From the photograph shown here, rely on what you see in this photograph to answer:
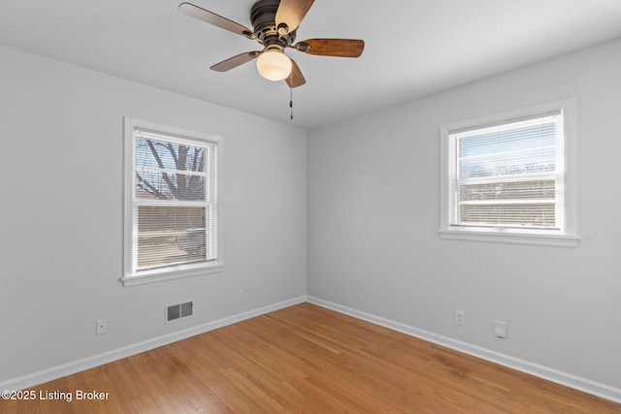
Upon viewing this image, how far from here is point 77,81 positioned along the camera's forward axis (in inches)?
103

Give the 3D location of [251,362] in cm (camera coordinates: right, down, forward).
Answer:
(-52, 139, 274)

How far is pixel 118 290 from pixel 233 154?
186 centimetres

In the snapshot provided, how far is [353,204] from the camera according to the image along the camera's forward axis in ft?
13.1

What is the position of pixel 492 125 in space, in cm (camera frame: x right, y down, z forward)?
(167, -75, 281)

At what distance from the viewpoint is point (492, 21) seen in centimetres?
201

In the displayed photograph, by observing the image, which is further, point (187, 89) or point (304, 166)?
point (304, 166)

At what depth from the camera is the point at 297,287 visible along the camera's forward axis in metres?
4.49

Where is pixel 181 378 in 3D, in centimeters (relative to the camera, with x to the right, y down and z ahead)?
(-104, 139, 247)

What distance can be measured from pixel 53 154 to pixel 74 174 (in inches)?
7.8

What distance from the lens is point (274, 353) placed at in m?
2.91

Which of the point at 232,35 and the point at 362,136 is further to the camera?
the point at 362,136

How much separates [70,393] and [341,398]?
2.00m

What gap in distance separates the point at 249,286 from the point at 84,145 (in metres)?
2.29

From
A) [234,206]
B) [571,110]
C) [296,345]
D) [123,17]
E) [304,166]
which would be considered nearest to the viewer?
[123,17]

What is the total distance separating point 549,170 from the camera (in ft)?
8.32

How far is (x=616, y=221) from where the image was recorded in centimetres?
220

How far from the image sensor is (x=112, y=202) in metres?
2.80

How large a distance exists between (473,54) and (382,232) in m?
2.00

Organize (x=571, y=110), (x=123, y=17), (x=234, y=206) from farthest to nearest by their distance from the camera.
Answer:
(x=234, y=206) → (x=571, y=110) → (x=123, y=17)

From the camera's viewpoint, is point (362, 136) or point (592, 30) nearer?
point (592, 30)

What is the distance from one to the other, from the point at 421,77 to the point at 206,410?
320 centimetres

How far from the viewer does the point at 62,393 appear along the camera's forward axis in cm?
227
